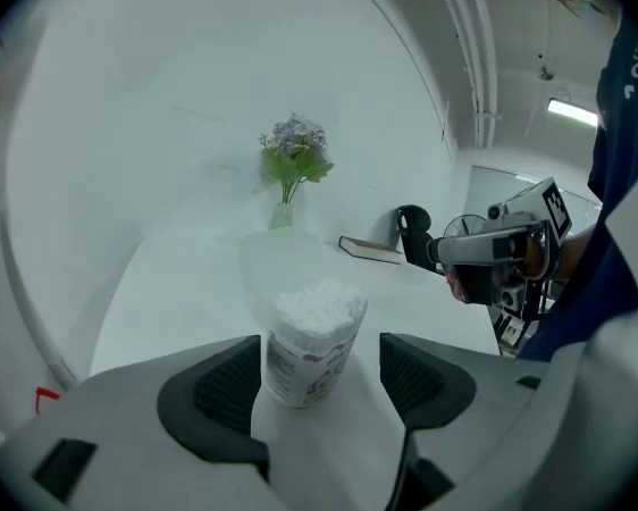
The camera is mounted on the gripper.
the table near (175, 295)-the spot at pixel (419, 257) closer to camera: The table near (175, 295).
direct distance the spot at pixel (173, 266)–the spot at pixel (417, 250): 46.5 inches.
